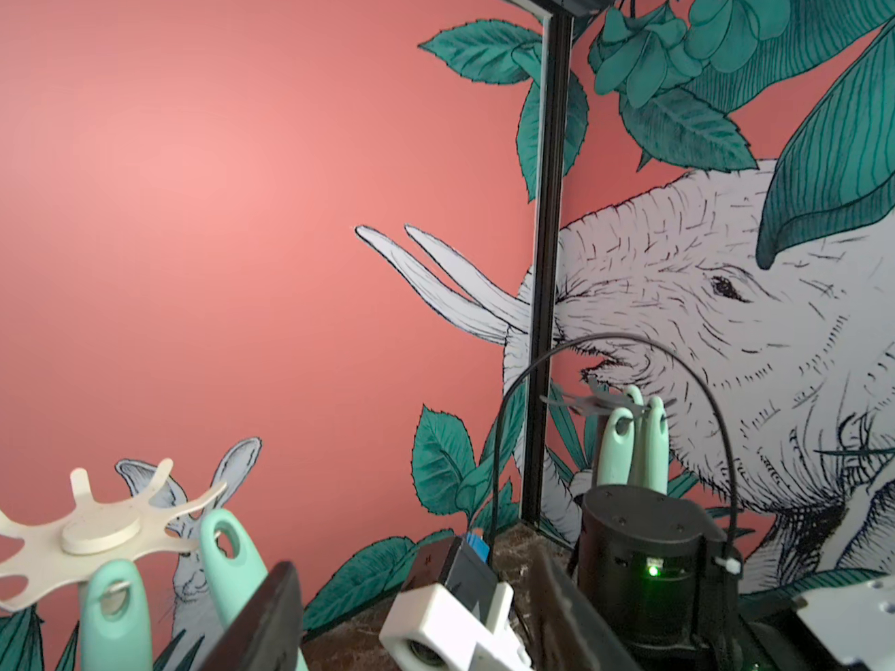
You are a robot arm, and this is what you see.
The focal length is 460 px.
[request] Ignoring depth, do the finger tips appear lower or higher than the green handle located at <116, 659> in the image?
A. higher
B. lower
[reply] A
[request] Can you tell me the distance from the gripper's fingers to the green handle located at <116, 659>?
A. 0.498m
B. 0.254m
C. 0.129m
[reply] C
